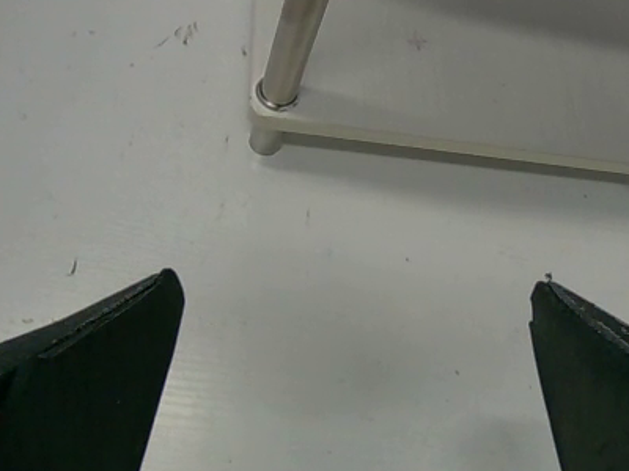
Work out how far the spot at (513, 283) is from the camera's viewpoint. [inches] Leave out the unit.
19.4

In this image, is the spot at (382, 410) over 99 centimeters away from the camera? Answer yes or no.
No

